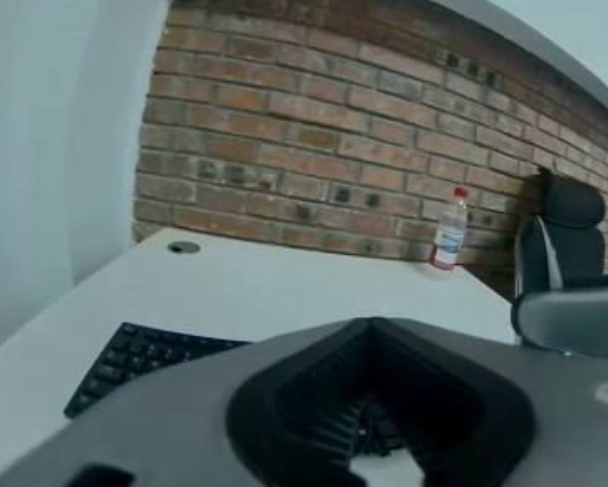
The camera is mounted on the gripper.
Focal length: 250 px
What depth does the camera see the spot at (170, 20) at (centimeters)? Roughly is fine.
45 centimeters
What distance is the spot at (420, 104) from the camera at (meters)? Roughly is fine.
0.52 meters
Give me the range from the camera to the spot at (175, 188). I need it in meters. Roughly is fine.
0.58 meters
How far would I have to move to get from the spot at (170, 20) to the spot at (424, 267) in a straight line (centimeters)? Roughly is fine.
89 centimeters
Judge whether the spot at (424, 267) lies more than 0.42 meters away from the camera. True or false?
true
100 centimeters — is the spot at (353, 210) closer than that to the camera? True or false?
true
